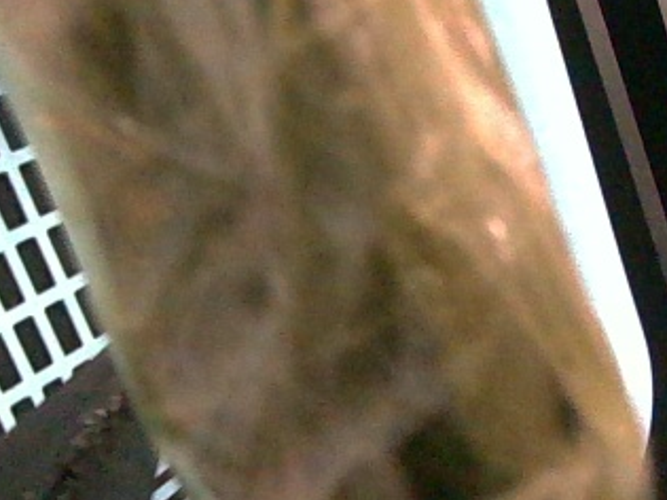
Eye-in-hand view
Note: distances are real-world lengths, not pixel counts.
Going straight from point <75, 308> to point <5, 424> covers 5.2 cm.
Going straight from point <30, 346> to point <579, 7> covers 37.9 cm.
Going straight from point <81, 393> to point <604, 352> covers 5.7 cm.
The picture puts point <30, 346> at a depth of 33.7 cm.
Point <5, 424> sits 32.9 cm from the camera.
